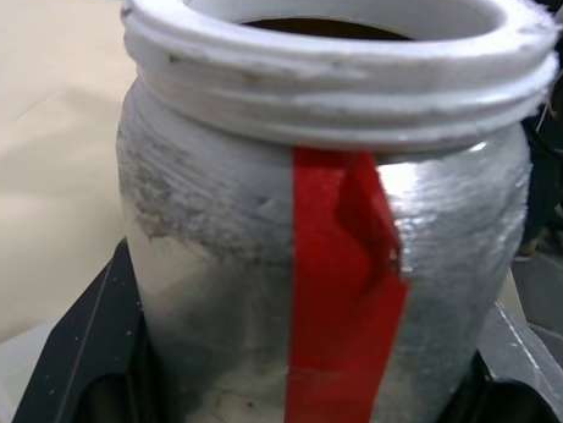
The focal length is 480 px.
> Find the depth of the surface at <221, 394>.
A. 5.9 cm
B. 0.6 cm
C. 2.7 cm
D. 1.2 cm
A
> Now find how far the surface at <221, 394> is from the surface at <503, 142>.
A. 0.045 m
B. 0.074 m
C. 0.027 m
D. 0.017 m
A
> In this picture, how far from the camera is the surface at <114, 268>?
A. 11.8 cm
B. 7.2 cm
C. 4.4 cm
B
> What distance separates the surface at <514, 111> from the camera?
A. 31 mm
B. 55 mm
B
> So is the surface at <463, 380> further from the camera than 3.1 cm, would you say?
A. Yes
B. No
A
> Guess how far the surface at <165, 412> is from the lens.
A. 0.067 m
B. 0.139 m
A
